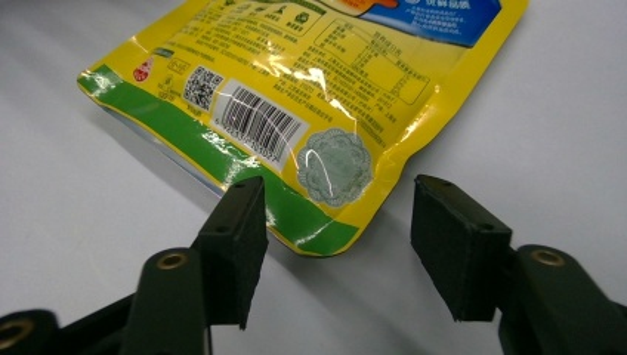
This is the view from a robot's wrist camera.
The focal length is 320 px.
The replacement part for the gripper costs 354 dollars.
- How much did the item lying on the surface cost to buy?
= The photo doesn't show what was paid for it, so I can't tell.
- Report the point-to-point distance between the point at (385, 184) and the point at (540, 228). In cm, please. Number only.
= 6.1
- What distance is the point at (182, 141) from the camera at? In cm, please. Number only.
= 13.0
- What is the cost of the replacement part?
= 354 dollars
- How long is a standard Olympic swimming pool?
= A standard Olympic swimming pool is 50 metres long.
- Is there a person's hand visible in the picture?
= No, there isn't.
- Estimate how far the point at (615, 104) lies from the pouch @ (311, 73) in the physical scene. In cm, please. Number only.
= 12.7
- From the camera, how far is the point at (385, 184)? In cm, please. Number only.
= 10.4
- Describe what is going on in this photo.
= A shiny yellow and green package with printed text, a barcode and a QR code lies on a plain, pale surface. Two dark gripper fingers reach in from the bottom of the view, one on each side, near a corner of the package.
